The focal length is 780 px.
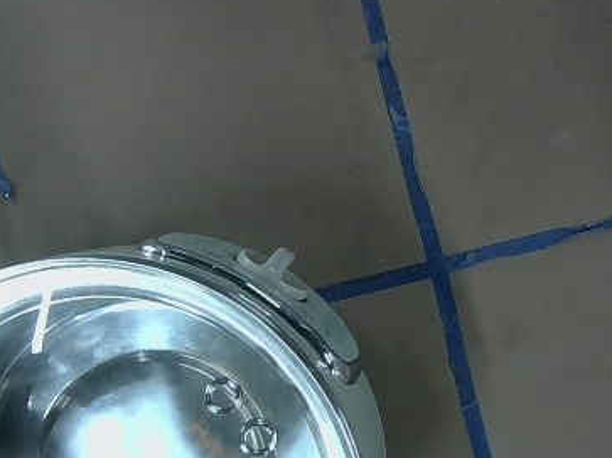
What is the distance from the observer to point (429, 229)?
44.8 centimetres

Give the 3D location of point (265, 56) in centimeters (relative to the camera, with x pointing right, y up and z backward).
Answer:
(-2.3, 10.0, -46.3)

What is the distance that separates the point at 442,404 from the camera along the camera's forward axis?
1.456ft

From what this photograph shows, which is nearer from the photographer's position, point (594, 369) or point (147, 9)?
point (594, 369)

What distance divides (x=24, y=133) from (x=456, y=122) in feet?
0.836

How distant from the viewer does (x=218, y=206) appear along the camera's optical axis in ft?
1.521

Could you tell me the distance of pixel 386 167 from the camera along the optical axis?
1.485 feet

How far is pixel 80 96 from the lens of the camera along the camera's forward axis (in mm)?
476

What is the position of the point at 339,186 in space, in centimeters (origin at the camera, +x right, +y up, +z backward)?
(2.0, 2.5, -45.6)

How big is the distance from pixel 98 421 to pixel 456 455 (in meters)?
0.204

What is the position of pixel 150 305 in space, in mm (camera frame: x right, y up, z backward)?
(-79, -39, -403)

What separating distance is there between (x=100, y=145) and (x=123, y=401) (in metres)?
0.151

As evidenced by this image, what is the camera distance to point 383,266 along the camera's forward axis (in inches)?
17.75

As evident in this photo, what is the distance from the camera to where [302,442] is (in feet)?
1.350

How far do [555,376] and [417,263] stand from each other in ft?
0.338

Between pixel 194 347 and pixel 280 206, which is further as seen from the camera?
pixel 280 206

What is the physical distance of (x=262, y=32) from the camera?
1.523ft

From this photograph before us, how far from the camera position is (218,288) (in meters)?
0.346

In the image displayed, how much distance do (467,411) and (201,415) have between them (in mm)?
152

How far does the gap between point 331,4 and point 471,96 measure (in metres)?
0.097

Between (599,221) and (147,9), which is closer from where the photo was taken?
(599,221)
